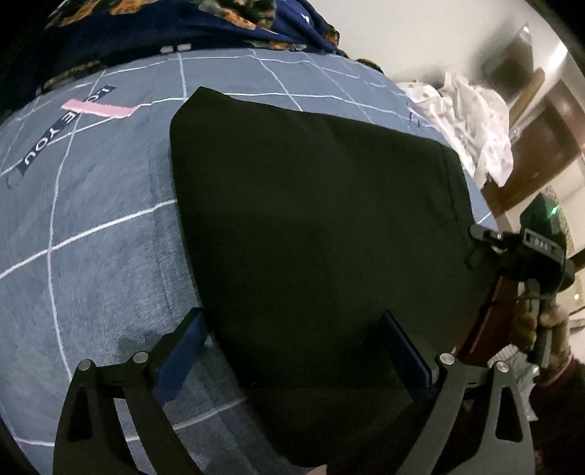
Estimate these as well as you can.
From the lens, the spot at pixel <307, 370> is about 10 centimeters away.
From the lens, the spot at pixel <326, 183> is about 15 centimeters away.
From the lens, the spot at pixel <157, 297> is about 11 centimeters away.
From the lens, the spot at pixel <457, 322> is about 16 centimeters away.
